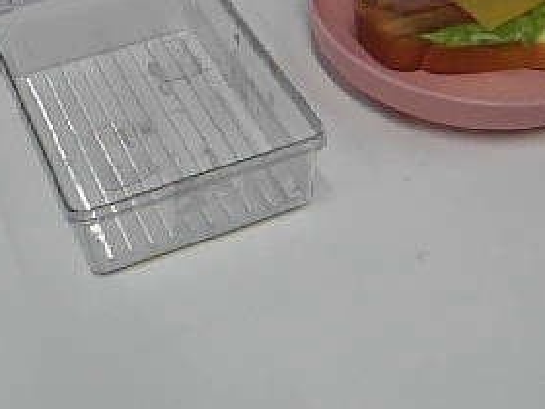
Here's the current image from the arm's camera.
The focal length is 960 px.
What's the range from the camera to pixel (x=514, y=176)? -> 520 millimetres
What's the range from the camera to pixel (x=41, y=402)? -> 419 millimetres
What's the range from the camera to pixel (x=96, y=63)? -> 592 millimetres
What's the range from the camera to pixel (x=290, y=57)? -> 594 millimetres
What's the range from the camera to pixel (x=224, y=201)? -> 478 millimetres
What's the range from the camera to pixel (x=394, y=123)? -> 551 millimetres
